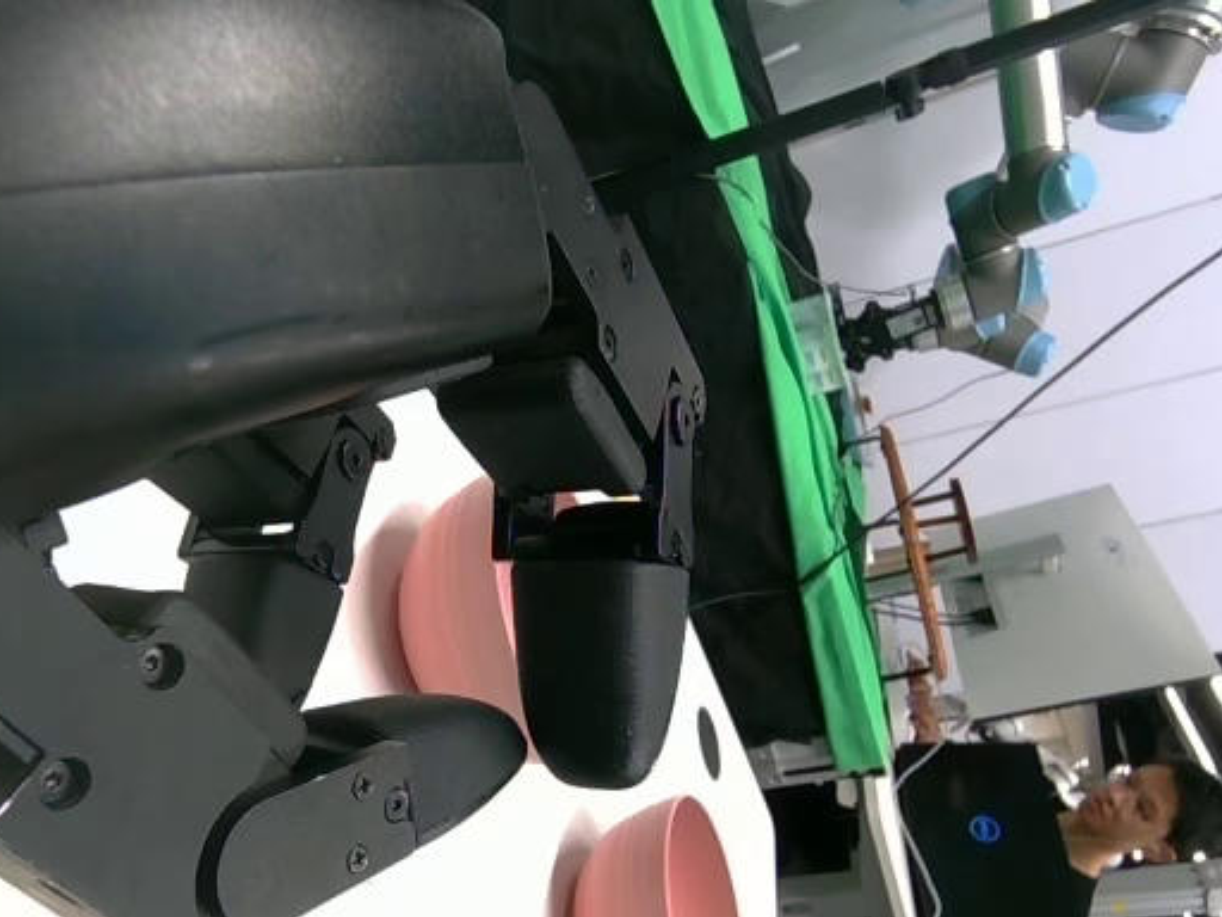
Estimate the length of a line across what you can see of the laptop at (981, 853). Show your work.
Physical size ≈ 24.7 cm
Edge pixels: (929, 869), (1059, 830)
Apparent size = √((1059 − 929)² + (869 − 830)²) = 136 px
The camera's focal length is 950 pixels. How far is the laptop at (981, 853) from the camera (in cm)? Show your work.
Depth = focal length × physical size ÷ apparent size = 950 × 24.7 ÷ 136 = 172.5 cm
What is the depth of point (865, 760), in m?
1.256
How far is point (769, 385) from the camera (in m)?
1.007
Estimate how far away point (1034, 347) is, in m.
1.539
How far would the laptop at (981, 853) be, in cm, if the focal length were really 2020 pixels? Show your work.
Depth = focal length × physical size ÷ apparent size = 2020 × 24.7 ÷ 136 = 366.9 cm
